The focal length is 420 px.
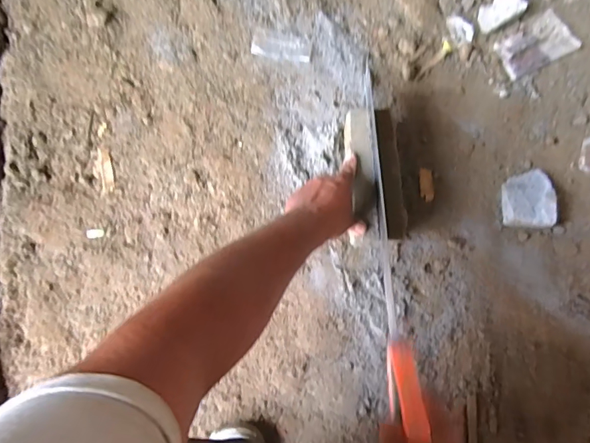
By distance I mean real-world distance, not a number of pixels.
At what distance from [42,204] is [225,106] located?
34.6cm

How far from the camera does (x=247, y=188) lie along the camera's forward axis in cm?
69.5

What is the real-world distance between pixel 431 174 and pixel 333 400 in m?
0.380

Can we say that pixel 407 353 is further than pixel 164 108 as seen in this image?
No

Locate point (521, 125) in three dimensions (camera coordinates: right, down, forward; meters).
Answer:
(0.398, -0.168, 0.692)

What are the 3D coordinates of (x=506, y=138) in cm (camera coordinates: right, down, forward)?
(36.8, -14.4, 68.8)

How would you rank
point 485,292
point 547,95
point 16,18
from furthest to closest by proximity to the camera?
point 16,18, point 547,95, point 485,292

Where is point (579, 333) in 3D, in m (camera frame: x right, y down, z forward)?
(0.451, 0.178, 0.628)

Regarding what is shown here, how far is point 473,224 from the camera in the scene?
65.8cm

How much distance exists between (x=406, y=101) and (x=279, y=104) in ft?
0.714

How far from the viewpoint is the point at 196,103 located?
0.736 meters

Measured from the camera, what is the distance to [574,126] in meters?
0.685

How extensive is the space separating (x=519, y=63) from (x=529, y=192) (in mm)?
242

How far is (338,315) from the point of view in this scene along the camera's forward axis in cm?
63.6

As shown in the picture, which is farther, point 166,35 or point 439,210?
point 166,35

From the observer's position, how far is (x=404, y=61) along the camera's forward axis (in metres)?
0.712

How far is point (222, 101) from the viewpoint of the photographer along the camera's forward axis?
0.732 m

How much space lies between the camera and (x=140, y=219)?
28.36 inches

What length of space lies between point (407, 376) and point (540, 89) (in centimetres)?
57.9

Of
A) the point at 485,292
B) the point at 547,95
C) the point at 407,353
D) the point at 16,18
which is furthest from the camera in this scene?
the point at 16,18

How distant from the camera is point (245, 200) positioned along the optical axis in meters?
0.693

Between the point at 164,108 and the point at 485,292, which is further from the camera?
the point at 164,108

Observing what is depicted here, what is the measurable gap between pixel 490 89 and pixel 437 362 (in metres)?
0.470
